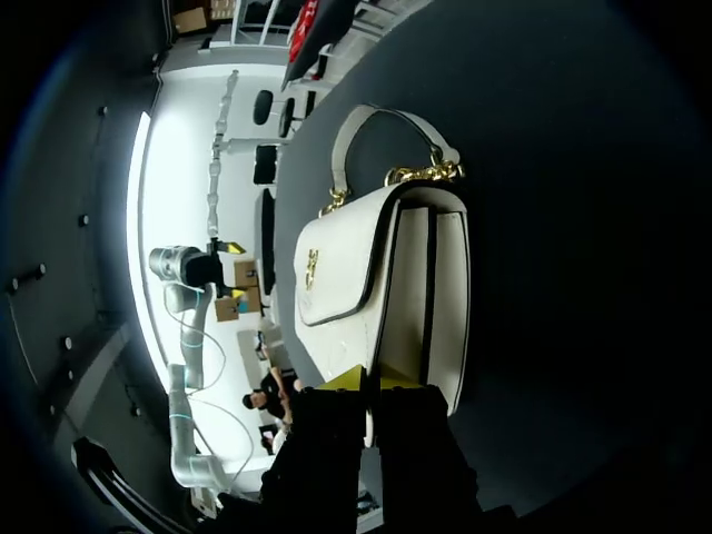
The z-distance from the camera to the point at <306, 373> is 0.53 metres.
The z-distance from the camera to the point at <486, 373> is 0.12 metres.
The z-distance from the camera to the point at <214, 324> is 2.62 metres.
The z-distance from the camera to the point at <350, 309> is 0.12 metres.
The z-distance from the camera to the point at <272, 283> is 1.49 metres.
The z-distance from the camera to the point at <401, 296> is 0.12 metres.
